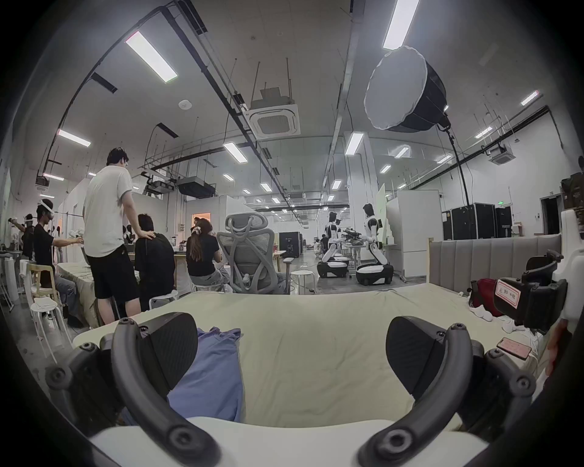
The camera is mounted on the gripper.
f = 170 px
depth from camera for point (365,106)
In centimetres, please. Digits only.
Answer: 128.9
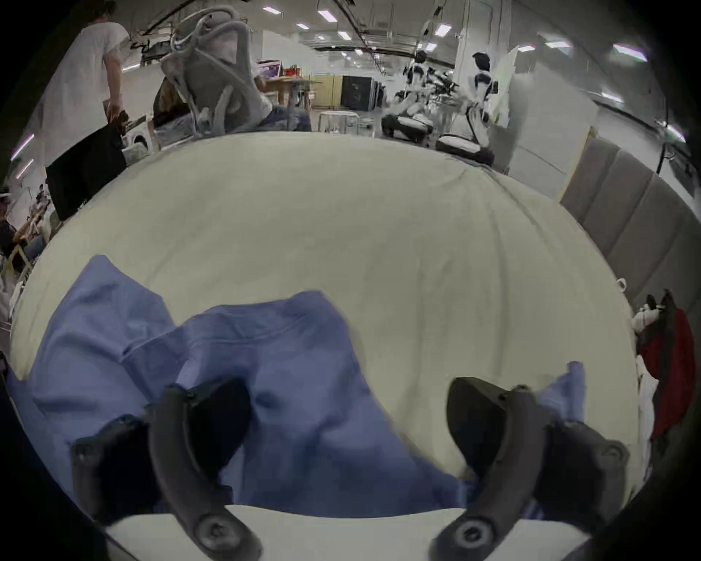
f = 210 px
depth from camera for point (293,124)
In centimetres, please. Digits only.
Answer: 97.7
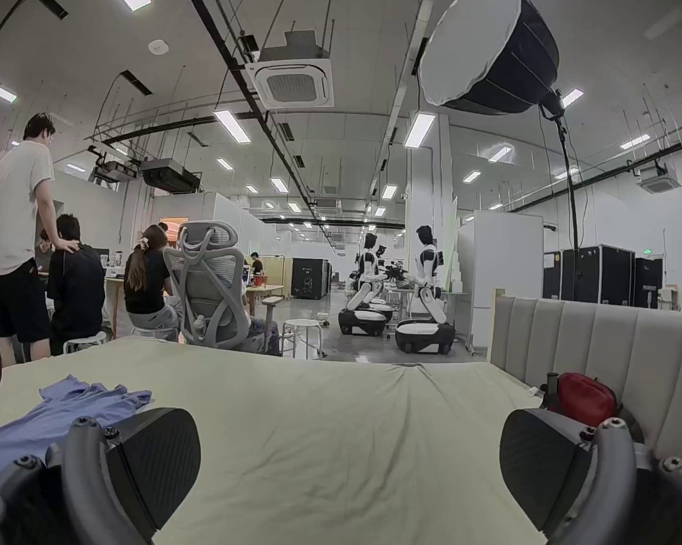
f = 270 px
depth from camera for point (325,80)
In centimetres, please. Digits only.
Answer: 279.7
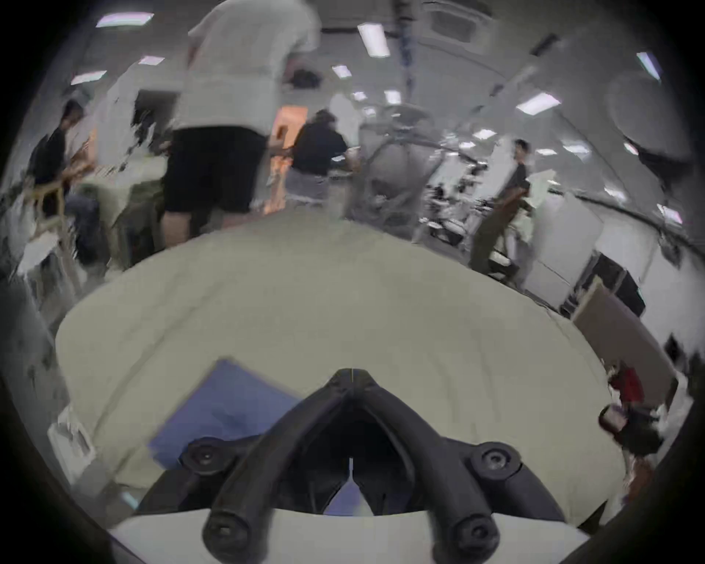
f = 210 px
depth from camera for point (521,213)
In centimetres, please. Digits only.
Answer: 217.0
